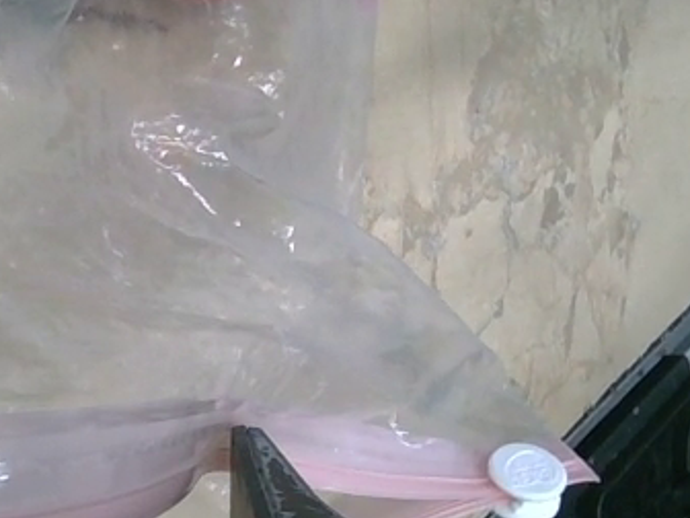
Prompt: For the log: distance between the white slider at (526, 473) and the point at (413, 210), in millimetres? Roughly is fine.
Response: 182

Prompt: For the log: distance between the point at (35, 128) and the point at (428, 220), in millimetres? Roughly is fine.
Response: 172

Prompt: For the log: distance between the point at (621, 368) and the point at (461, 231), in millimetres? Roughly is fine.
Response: 138

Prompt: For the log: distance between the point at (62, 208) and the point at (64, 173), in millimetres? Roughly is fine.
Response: 10

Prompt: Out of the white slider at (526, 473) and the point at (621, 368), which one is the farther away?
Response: point at (621, 368)

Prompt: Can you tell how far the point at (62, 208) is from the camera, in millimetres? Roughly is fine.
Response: 246

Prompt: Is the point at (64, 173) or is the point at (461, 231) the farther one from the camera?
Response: point at (461, 231)

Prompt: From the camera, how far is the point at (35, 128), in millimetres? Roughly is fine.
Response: 242

